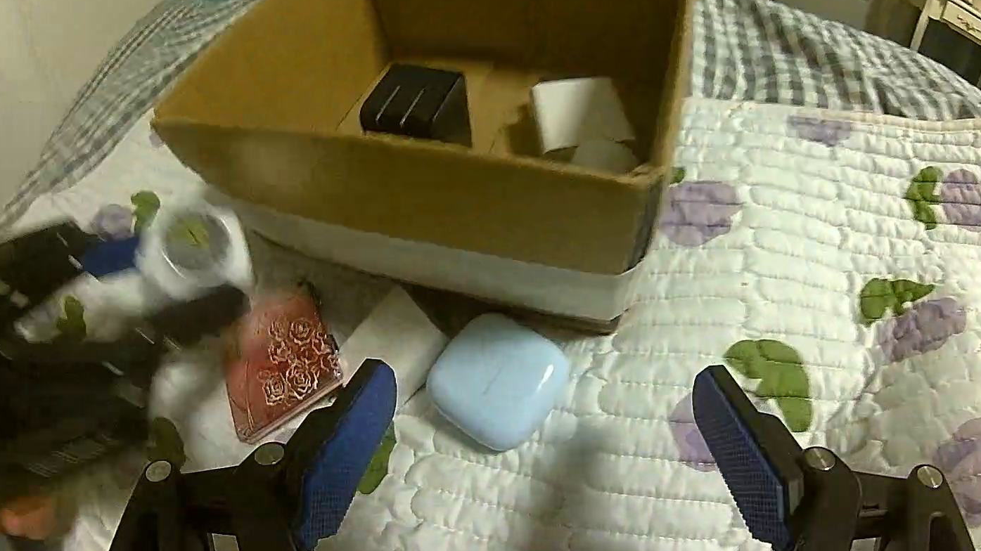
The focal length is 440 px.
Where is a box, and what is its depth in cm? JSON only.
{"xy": [420, 192], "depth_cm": 11.3}
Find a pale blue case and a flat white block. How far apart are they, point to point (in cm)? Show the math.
Pale blue case: at (501, 388), depth ≈ 15.5 cm
Flat white block: at (399, 346), depth ≈ 17.4 cm
Offset across the image ≈ 4.7 cm
Depth offset = 17.4 - 15.5 = 1.9 cm
Distance = √(offset across the image² + depth offset²) = √(4.7² + 1.9²) = 5.1 cm
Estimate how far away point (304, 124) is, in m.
0.23
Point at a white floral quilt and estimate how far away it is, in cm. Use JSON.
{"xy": [862, 339], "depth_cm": 16.0}
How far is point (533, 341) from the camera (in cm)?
16.5
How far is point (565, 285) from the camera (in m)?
0.14
